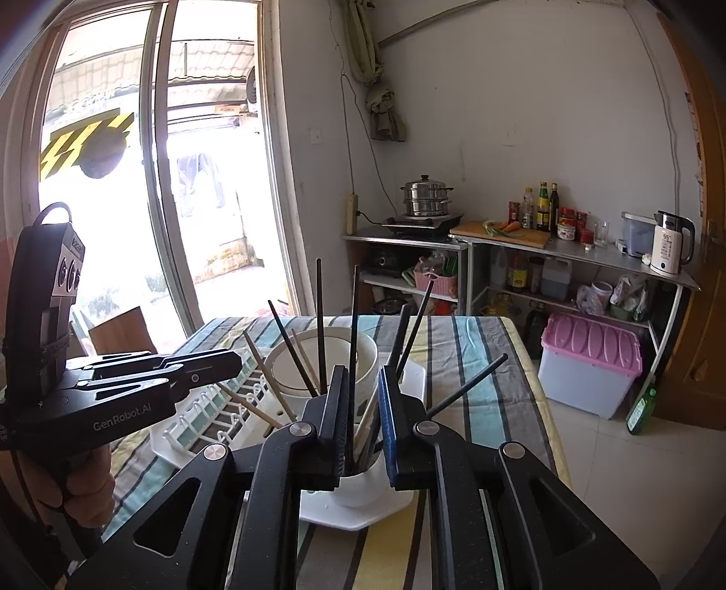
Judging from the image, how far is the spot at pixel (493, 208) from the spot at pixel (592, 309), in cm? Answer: The distance is about 78.4 centimeters.
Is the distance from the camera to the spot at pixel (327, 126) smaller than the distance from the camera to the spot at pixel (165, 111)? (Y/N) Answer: N
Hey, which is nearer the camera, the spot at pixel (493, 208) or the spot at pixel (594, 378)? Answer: That's the spot at pixel (594, 378).
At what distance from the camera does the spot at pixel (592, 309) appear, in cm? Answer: 102.7 centimeters, roughly.
